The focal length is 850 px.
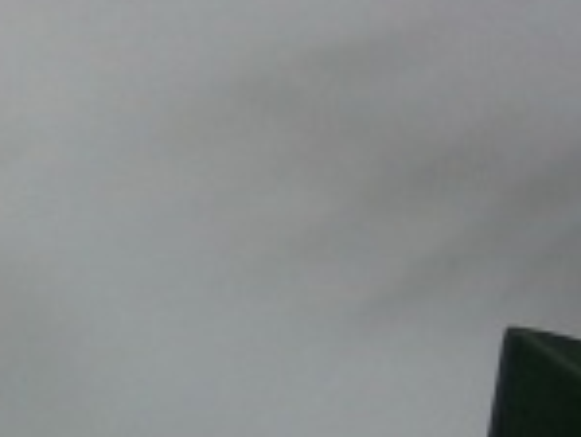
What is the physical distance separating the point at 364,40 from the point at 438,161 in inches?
3.48

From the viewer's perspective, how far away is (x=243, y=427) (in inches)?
8.50

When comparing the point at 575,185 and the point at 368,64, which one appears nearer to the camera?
the point at 575,185

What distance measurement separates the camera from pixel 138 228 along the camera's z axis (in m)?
0.262

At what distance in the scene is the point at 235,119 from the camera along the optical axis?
326 mm

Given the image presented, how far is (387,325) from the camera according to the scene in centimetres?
26.4

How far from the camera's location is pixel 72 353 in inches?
8.48

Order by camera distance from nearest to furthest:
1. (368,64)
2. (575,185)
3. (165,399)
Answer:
(165,399), (575,185), (368,64)

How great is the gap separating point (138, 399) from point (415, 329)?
0.307ft

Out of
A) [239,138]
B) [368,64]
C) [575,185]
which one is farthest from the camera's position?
[368,64]

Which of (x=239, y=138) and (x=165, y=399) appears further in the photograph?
(x=239, y=138)

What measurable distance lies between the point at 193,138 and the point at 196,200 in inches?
1.40

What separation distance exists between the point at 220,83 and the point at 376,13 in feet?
0.395

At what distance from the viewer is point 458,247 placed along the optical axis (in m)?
0.306

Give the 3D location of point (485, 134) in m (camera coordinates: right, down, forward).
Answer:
(0.075, -0.032, 0.372)

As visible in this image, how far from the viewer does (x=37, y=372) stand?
0.206 meters

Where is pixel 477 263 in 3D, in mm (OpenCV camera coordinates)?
(60, 16, 303)

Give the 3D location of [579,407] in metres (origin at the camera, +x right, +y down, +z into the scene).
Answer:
(0.028, 0.019, 0.092)

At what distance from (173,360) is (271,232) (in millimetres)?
69

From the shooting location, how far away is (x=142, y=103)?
31.7 cm

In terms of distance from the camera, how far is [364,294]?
0.891 ft

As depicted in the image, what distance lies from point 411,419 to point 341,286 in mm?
51
